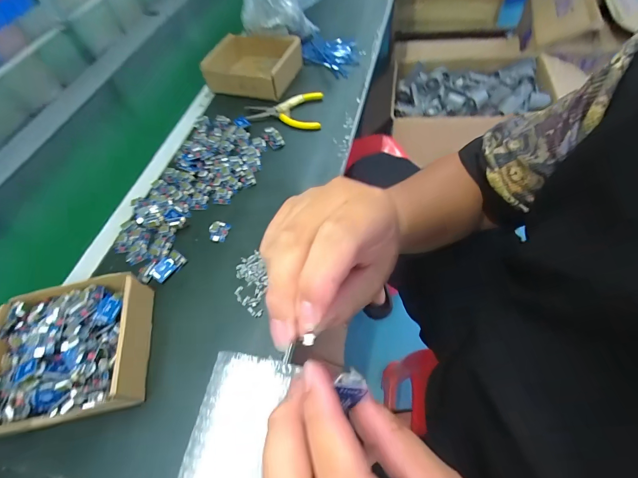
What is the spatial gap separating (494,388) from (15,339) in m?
0.557

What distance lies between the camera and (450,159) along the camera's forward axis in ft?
1.302

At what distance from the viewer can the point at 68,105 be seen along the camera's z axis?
128.4 centimetres

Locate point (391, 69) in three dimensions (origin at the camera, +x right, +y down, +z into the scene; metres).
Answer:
(0.297, -0.716, 1.359)

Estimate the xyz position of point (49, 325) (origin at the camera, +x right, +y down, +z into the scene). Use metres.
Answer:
(-0.310, 0.099, 0.350)

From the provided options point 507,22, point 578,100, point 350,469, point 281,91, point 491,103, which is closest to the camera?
point 350,469

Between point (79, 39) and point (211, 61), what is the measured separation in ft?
2.910

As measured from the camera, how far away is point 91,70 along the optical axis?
1265 millimetres

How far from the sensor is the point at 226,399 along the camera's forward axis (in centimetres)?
30.5

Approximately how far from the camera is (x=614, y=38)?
1191 millimetres

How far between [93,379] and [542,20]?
5.617ft

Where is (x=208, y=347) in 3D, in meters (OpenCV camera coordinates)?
(-0.145, 0.142, 0.412)

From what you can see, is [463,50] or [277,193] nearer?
[277,193]

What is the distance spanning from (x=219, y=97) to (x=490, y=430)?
2.304 ft

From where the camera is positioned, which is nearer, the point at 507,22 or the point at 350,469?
the point at 350,469

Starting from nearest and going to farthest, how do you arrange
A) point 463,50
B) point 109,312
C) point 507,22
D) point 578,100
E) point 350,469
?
point 350,469, point 578,100, point 109,312, point 463,50, point 507,22

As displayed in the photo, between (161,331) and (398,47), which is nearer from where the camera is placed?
(161,331)

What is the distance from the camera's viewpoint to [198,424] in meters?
0.303

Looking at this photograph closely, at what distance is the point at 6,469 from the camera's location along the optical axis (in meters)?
0.316

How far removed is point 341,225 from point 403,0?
5.787 feet

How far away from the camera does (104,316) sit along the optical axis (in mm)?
354

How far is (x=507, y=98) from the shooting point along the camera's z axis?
112.1 centimetres

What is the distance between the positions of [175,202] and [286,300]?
40.6 cm
